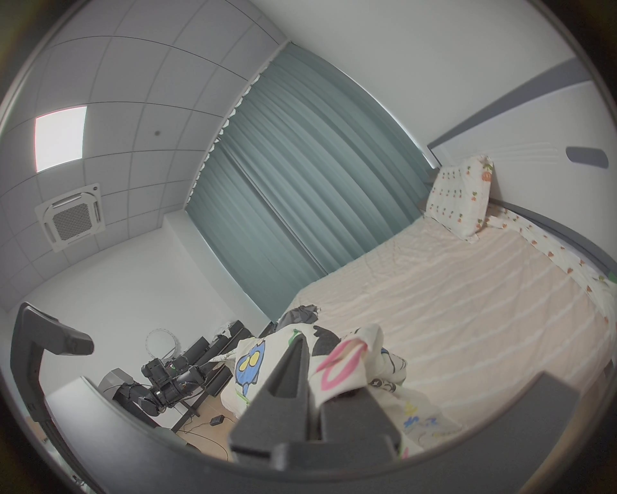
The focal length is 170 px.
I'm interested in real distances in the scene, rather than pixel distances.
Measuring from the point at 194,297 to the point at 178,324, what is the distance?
0.550m

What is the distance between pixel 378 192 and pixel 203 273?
287.6 cm

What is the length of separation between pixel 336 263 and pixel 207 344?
221.6 centimetres

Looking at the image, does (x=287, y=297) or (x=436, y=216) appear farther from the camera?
(x=287, y=297)

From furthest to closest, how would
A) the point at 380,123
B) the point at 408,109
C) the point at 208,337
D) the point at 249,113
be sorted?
the point at 208,337
the point at 249,113
the point at 380,123
the point at 408,109

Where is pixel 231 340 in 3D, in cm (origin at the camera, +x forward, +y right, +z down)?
(231.2, -121.8, 148.4)

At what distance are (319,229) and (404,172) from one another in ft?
3.635

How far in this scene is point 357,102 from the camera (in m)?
1.301

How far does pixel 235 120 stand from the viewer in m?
1.816

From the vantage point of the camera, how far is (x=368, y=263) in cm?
128.6

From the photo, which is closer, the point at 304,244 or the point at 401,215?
the point at 401,215

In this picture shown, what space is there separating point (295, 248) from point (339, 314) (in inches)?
52.33

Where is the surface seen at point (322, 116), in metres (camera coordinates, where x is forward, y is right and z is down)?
(1.472, 0.154, -1.370)

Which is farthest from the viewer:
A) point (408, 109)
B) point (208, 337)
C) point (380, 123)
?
point (208, 337)

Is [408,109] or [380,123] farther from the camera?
[380,123]

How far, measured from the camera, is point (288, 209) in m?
2.002

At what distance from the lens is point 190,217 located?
112.43 inches

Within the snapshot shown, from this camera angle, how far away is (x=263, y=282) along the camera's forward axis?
2630mm

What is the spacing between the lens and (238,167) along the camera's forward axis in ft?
6.742

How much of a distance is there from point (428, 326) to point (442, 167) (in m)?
1.143

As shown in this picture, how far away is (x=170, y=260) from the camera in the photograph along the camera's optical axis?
2500mm

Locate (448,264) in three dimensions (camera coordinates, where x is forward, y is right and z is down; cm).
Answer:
(58.9, 61.4, 7.3)

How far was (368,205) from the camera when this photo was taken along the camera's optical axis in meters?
1.657
